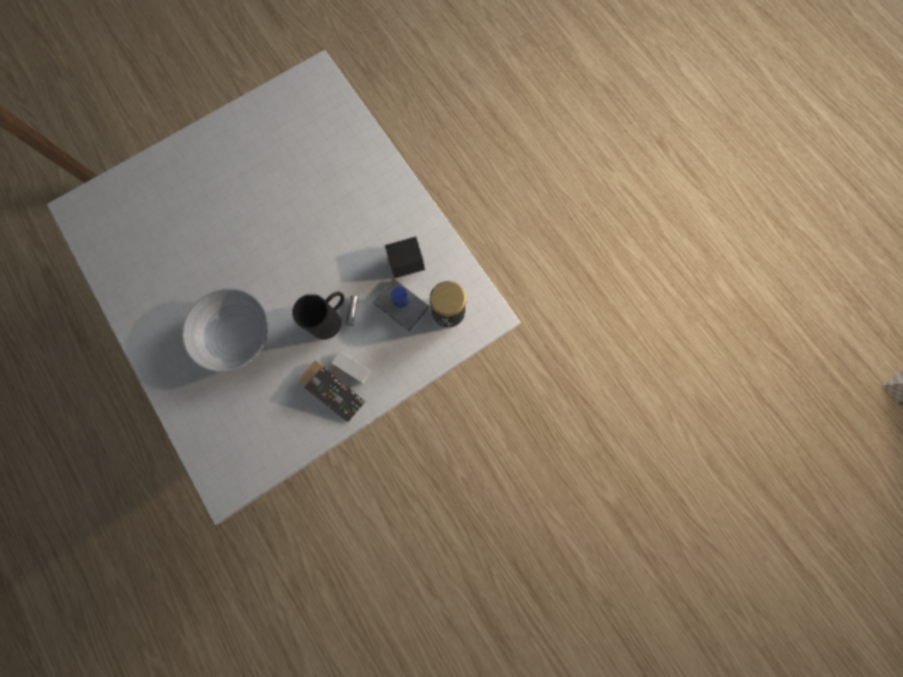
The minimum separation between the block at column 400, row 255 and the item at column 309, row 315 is 4.5 inches.
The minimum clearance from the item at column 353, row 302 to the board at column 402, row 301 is 1.4 inches.
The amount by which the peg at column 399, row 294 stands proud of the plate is 1.6 inches.
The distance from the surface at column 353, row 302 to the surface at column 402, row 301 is 4.8 inches.
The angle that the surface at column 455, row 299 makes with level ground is 1°.
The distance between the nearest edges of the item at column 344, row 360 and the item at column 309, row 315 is 1.6 inches.
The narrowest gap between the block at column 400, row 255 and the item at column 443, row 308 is 2.9 inches.
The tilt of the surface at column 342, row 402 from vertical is 72°.
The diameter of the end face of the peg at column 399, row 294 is 1.4 inches.
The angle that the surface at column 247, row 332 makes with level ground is 2°.
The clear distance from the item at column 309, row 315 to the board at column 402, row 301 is 2.4 inches.
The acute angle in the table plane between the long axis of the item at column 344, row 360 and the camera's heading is 55°.
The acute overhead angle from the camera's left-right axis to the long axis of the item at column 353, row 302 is 84°.
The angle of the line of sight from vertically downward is 12°.
